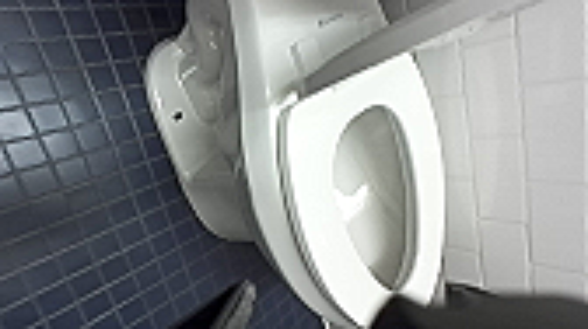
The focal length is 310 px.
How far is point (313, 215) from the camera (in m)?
0.373
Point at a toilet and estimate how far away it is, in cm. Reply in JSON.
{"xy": [309, 166], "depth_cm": 37.0}
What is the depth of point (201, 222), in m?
0.737
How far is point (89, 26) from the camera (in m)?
0.584
